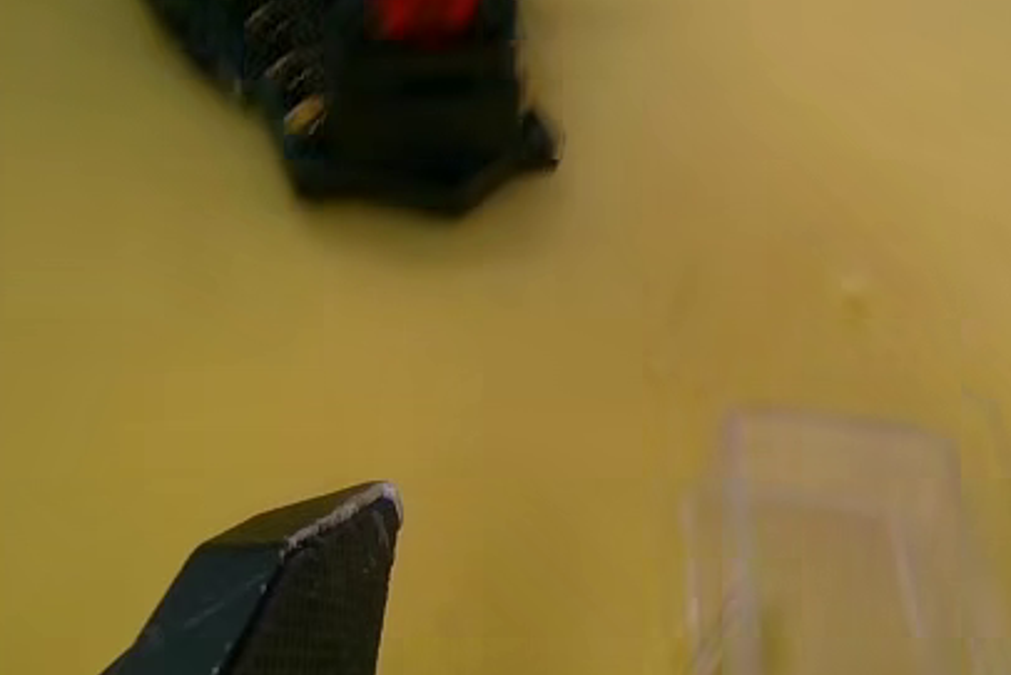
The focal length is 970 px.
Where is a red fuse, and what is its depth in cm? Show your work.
Position in the image: (429, 1)
Opposite edges: (367, 3), (479, 3)
Span in pixels = 479 - 367 = 112 px
Real span ≈ 2.0 cm
Distance = focal length × real span / span in pixels = 970 × 2.0 / 112 = 17.3 cm
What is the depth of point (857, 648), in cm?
14.4
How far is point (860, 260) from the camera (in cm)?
19.9
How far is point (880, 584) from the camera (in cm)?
15.1
